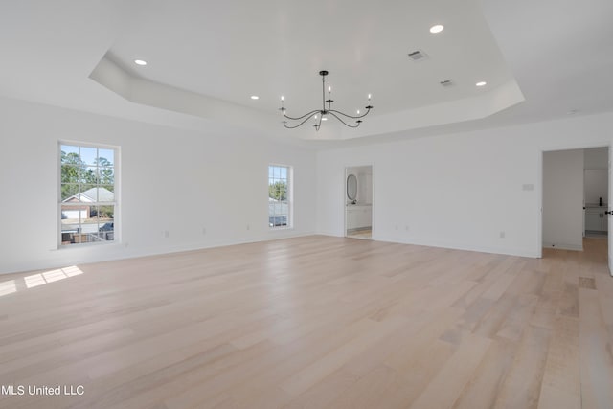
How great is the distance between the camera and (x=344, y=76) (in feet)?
14.5

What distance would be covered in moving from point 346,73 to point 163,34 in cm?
234

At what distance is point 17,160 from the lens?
452 cm

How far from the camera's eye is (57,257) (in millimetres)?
4883

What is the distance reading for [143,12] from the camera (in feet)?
9.49

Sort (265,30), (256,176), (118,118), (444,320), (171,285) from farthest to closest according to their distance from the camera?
(256,176) > (118,118) > (171,285) > (265,30) > (444,320)

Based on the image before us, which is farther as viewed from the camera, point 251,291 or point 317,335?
point 251,291

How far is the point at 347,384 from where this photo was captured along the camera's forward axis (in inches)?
70.4

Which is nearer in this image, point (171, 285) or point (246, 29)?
point (246, 29)

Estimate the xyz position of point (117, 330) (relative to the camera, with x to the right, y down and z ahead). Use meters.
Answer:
(-1.55, 1.04, 2.51)

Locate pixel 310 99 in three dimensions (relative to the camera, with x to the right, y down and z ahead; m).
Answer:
(0.08, -1.86, 5.40)

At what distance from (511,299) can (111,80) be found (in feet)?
18.2

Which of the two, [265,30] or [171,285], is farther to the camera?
[171,285]

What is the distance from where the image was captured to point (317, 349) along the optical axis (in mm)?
2207

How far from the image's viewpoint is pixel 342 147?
846 centimetres

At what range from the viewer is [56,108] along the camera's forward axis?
4809mm

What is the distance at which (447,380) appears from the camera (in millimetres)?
1826

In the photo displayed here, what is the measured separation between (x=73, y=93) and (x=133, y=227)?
2418 mm

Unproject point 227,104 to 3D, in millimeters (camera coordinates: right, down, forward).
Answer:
(-1487, -1874, 5766)

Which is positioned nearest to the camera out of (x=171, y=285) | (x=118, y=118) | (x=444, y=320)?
(x=444, y=320)

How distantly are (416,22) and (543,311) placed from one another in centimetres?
308

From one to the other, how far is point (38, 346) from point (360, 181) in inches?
372

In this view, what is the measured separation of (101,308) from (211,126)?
401 centimetres
